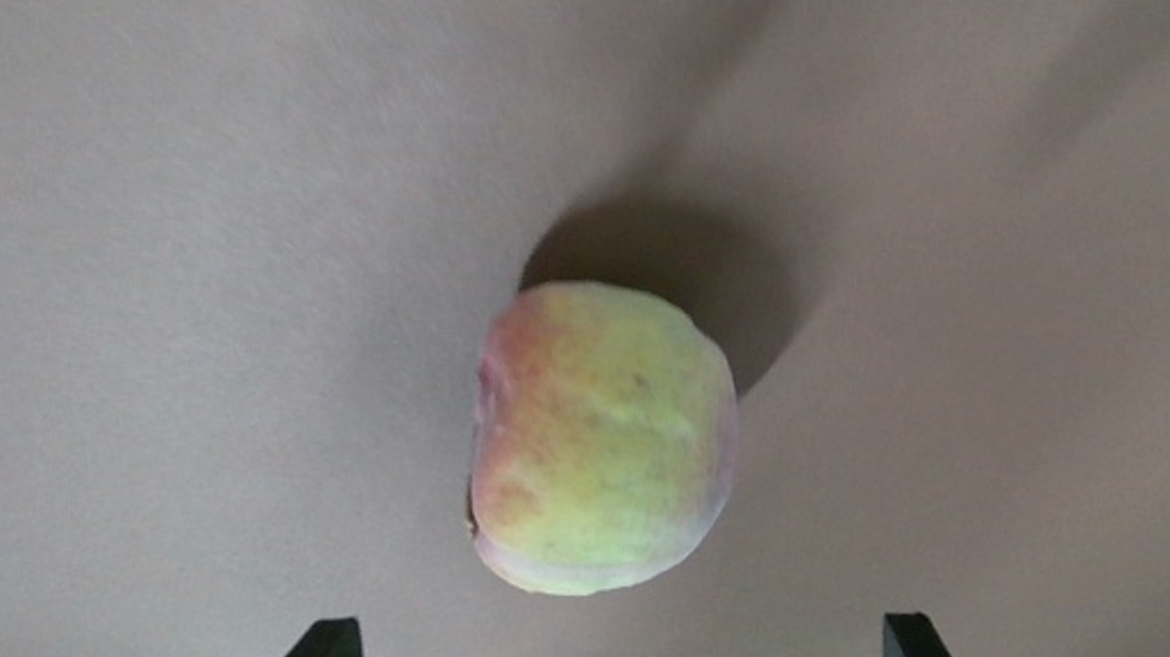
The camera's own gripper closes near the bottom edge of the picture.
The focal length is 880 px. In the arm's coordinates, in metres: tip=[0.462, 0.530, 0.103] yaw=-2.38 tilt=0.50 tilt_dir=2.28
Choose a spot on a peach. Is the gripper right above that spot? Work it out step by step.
Peach: pixel (603, 437)
Going straight down, the gripper lands at: (636, 484)
Gap right in the image ~ -0.007 m
Gap up in the image ~ 0.009 m
Image right, in the arm's axes = (cos(yaw), sin(yaw)) = (cos(-2.38), sin(-2.38)) = (-0.724, -0.690)
Image up, in the arm's axes = (-sin(yaw), cos(yaw)) = (0.690, -0.724)
Move = gap right * image right + gap up * image up = -0.007 * (-0.724, -0.690) + 0.009 * (0.690, -0.724) = (0.011, -0.002) m
New position = tip + move = (0.462, 0.530) + (0.011, -0.002) = (0.473, 0.528) m
Length of the move = sqrt(0.011**2 + (-0.002)**2) = 0.011 m
Lined up (within 0.02 m)? 0.011 < 0.02, so yes
